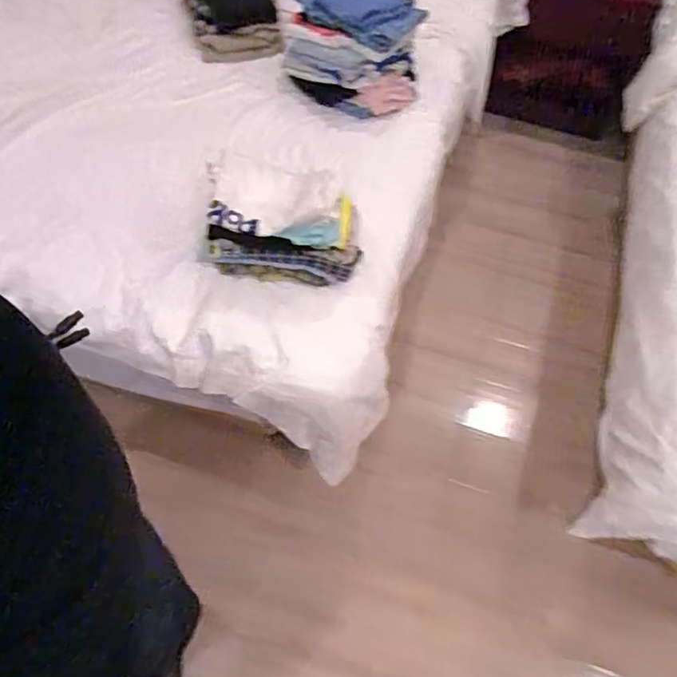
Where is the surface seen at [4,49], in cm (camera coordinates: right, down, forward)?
(-77.9, -67.3, 133.7)

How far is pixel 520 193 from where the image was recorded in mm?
1899

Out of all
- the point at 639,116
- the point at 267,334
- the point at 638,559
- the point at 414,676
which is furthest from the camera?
the point at 639,116

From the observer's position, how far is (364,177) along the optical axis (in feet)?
4.213

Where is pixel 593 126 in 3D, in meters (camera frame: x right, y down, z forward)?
(0.903, -0.753, 2.110)

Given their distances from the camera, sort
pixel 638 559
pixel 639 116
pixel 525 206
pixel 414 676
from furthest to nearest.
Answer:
1. pixel 525 206
2. pixel 639 116
3. pixel 638 559
4. pixel 414 676

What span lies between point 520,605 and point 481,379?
558 millimetres

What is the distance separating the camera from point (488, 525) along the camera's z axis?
1420 mm

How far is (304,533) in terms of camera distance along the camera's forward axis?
1311mm

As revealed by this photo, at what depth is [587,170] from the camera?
1.957m

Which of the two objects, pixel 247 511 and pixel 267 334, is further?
pixel 247 511

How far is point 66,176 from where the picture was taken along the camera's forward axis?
124.9cm

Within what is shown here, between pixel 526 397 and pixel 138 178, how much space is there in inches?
43.95

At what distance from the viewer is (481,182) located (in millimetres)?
1878

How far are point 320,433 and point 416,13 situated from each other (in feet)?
2.900

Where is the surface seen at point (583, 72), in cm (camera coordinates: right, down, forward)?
(84.0, -91.4, 203.3)

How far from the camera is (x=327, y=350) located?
1.020 metres

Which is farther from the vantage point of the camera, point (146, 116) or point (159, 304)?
point (146, 116)

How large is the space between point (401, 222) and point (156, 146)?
580 millimetres

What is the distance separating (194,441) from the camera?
134.6 cm

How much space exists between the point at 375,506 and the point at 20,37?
1371 millimetres

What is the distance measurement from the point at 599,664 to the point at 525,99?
5.906 ft

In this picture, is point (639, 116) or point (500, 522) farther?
point (639, 116)
